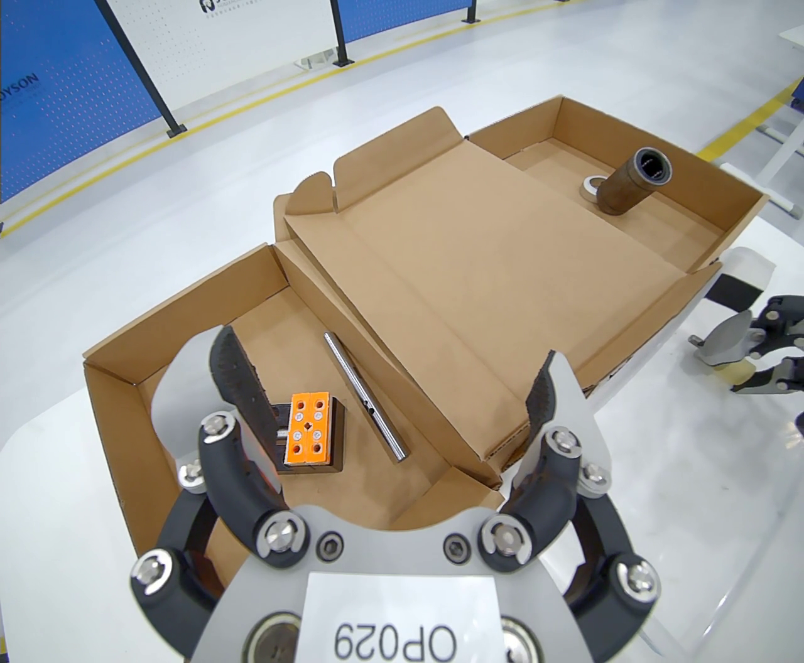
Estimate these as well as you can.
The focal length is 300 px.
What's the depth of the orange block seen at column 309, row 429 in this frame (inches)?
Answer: 9.3 in
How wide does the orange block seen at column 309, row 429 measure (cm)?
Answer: 3.5 cm
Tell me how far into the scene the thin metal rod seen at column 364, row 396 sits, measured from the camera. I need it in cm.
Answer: 28.7 cm
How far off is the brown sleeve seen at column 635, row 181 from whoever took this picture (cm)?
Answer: 34.0 cm
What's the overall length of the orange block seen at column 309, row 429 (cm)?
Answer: 5.6 cm
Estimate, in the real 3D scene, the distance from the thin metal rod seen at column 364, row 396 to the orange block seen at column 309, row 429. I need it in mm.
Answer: 66 mm
